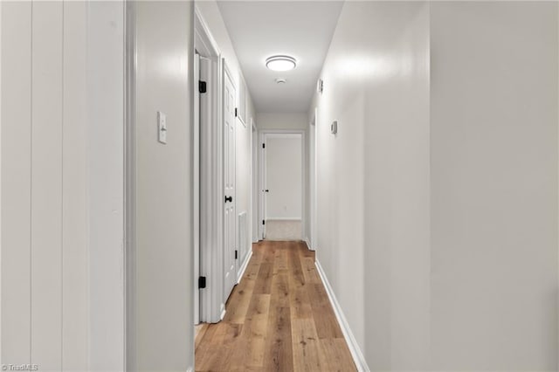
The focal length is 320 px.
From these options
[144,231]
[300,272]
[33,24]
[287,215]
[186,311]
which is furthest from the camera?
[287,215]

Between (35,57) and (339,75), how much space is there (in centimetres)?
211

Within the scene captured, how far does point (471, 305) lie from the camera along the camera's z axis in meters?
0.97

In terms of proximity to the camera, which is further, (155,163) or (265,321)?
(265,321)

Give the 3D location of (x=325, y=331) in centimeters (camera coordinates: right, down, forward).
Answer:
(32, 100, 222)

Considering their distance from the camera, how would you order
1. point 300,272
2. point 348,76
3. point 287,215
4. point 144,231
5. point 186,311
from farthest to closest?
1. point 287,215
2. point 300,272
3. point 348,76
4. point 186,311
5. point 144,231

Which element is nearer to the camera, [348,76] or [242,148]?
[348,76]

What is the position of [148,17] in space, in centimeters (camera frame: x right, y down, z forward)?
(-47, -61, 116)

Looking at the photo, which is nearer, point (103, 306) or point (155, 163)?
point (103, 306)

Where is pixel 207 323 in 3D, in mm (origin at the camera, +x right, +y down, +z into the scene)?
(-527, 1007, 2357)

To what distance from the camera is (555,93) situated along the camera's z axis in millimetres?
974

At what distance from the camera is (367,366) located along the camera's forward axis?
5.35 feet

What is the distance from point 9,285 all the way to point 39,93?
1.73 feet

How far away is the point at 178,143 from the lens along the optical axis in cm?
151

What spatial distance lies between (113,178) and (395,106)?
40.4 inches

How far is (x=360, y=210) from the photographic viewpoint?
6.04 ft

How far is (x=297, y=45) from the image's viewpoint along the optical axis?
3.08m

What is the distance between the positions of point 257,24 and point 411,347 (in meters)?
2.53

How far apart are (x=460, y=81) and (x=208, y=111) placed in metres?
1.78

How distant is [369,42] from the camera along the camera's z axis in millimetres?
1659

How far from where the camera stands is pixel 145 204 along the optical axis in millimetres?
1152

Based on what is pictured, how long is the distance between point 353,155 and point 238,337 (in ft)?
4.63

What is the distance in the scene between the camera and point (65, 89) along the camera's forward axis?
85 cm
